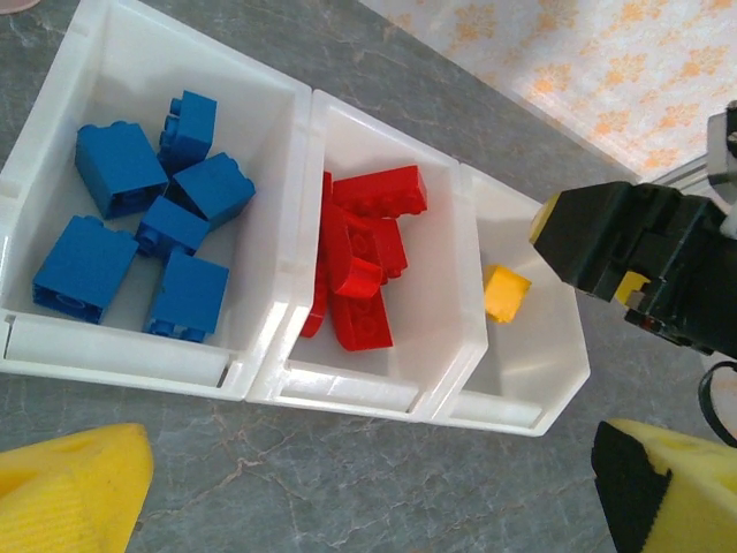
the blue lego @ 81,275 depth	20.9 centimetres
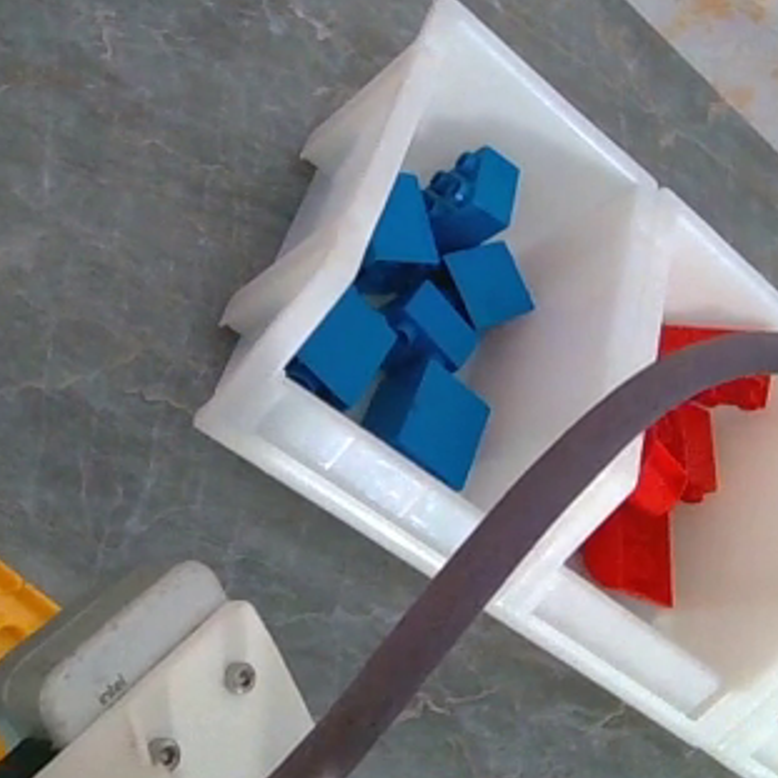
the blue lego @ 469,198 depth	37.8 centimetres
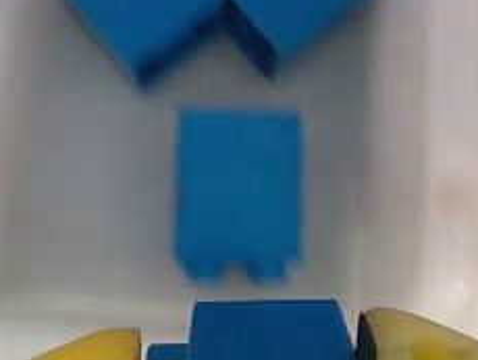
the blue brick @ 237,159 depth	20.7 centimetres
